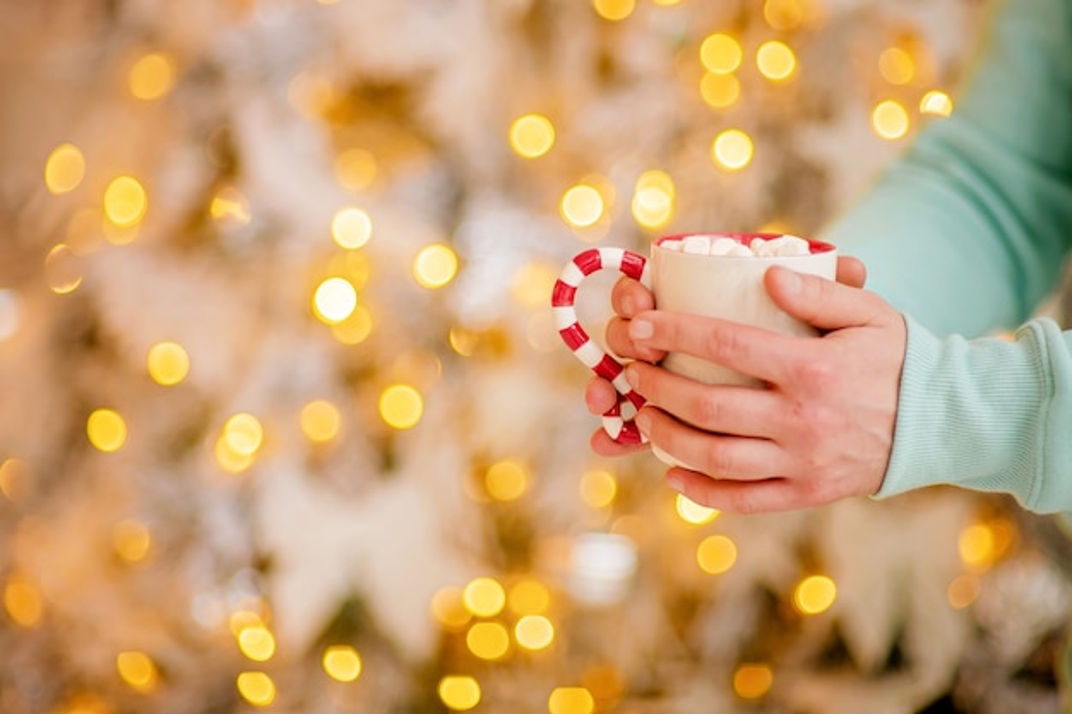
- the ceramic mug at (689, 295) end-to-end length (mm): 128
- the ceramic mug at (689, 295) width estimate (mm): 70
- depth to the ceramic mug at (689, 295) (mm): 731
